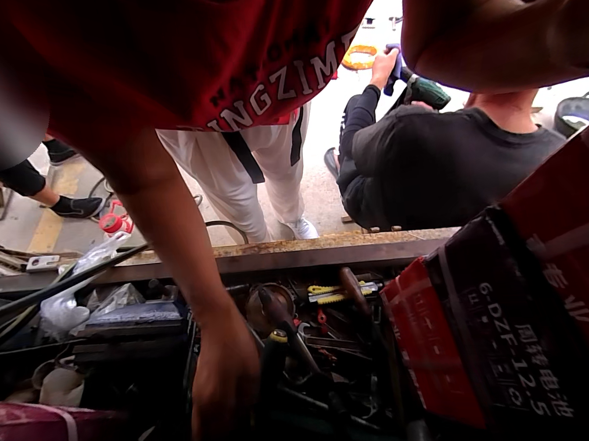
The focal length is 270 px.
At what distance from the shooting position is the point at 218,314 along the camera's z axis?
1.038 feet

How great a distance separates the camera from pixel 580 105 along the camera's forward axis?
147.5 cm

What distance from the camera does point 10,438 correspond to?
20.1 centimetres

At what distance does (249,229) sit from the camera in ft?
3.358

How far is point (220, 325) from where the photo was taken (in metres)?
0.310

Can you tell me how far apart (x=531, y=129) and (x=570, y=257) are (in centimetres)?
48.1

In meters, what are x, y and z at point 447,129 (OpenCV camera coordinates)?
(0.306, -0.181, 0.530)

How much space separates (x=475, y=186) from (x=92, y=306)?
2.604ft

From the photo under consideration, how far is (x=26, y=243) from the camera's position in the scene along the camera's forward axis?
1.347 meters

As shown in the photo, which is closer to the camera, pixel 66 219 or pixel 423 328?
pixel 423 328

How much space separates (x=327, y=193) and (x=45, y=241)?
4.800 ft

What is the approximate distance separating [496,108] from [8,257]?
1.489m

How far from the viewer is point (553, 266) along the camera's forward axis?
179 mm

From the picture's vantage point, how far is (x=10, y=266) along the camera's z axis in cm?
91.7

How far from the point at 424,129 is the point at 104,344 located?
2.187 feet

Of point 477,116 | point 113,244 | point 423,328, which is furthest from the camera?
point 113,244

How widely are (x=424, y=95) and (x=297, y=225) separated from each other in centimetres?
70.8

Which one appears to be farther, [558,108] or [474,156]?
[558,108]

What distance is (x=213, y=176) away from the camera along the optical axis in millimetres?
651

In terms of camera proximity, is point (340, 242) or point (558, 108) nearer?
point (340, 242)

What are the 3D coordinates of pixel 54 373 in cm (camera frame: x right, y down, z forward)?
(-30.9, 19.7, 34.2)

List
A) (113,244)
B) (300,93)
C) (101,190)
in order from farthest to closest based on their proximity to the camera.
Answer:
(101,190), (113,244), (300,93)

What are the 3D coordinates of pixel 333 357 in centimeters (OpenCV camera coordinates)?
(7.2, 25.5, 49.6)
